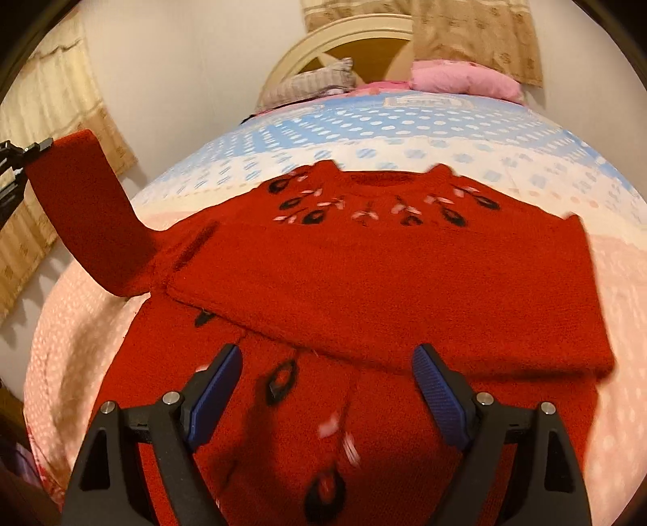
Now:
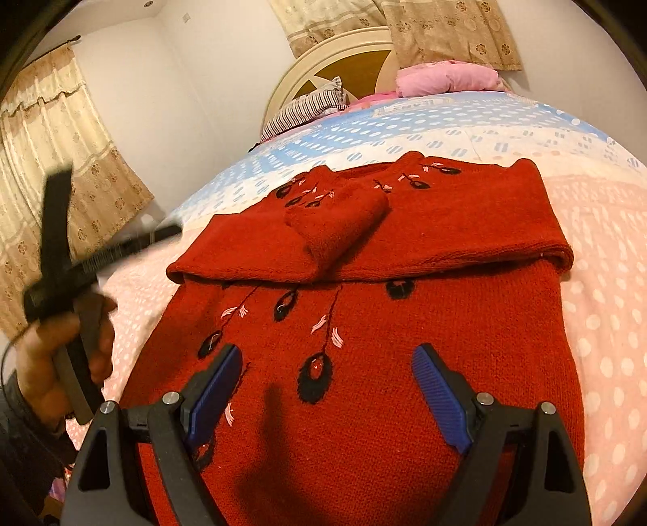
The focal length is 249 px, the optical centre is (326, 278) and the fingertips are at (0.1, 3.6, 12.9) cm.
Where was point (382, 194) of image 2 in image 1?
[406, 219]
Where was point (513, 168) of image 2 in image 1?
[562, 222]
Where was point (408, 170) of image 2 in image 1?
[437, 190]
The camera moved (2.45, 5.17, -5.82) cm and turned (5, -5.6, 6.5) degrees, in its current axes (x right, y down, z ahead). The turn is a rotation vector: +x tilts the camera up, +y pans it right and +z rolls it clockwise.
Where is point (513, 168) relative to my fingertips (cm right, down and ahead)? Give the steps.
Same point in image 1: (562, 222)
Lens distortion: too large to triangulate
Estimated depth ≈ 18.6 cm
Right of the camera ≈ 19.6 cm
Down from the camera ≈ -11.5 cm
From the fingertips = (right, down, depth) − fingertips = (19.6, -11.5, 18.6) − (0.1, 3.6, 12.9) = (19.5, -15.1, 5.7) cm
Between the fingers? no
